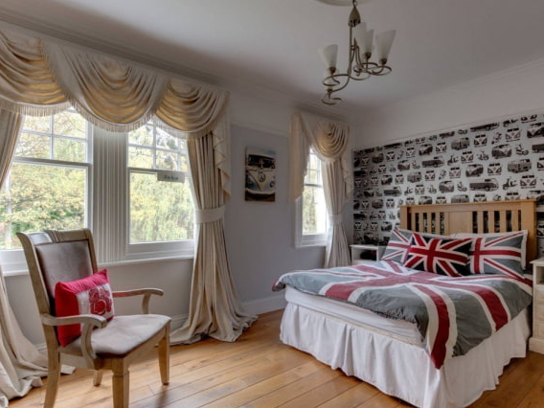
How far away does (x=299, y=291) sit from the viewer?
2.72 metres

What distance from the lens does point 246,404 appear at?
1.93 meters

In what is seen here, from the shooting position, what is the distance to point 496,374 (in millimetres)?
2047

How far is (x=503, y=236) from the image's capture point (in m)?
2.85

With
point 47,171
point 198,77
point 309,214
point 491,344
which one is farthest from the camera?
point 309,214

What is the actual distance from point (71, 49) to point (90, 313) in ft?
6.38

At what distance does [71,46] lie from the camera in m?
2.58

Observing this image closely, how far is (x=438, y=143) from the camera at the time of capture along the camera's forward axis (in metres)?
3.66

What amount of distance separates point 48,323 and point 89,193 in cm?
123

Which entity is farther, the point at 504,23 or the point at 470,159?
the point at 470,159

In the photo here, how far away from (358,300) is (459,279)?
1110 millimetres

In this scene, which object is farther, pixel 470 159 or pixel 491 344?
pixel 470 159

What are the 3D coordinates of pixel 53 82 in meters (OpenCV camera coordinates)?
(-1.57, -0.87, 2.39)

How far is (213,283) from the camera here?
3098 millimetres

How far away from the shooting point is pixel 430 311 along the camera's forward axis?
1788mm

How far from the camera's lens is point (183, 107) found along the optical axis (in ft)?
9.77

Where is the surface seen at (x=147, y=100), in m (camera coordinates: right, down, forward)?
(-1.06, -0.89, 2.79)

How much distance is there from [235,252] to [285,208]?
0.84 metres

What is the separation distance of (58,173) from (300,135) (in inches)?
98.0

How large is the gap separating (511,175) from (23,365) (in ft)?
14.3

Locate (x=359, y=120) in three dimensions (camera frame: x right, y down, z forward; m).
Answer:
(1.28, -1.21, 4.55)

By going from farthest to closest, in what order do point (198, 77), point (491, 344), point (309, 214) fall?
1. point (309, 214)
2. point (198, 77)
3. point (491, 344)

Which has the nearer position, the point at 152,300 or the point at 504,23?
the point at 504,23
